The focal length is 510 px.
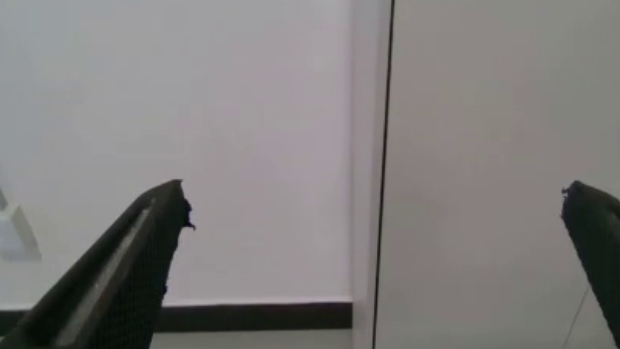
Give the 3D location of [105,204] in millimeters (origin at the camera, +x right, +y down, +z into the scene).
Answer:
(-261, 39, 655)

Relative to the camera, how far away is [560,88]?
1.117 ft

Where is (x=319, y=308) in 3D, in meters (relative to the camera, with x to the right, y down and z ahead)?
(0.013, 0.201, 0.745)

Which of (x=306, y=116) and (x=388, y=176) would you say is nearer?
(x=388, y=176)

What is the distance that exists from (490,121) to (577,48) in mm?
70

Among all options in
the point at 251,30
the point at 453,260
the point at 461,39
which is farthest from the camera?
the point at 251,30

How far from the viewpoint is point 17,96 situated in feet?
1.914

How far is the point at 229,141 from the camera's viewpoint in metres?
0.612

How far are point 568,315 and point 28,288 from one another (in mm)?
704

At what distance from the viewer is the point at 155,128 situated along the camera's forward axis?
1.980 feet

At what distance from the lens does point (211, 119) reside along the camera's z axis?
599 millimetres

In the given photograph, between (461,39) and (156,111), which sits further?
(156,111)

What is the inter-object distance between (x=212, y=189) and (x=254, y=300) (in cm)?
19.8

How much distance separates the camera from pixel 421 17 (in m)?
0.312

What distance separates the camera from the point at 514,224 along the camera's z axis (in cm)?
40.4

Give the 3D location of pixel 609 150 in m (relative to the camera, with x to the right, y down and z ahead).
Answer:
(0.224, -0.018, 0.368)

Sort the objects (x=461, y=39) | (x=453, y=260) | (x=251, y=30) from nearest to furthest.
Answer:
(x=461, y=39)
(x=453, y=260)
(x=251, y=30)

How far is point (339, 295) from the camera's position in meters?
0.743

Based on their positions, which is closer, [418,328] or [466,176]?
[466,176]

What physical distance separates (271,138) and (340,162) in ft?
0.295

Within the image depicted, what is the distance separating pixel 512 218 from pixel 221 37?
35.0 centimetres

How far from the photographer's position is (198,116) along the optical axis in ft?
1.957

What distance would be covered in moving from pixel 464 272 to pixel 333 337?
0.373 m
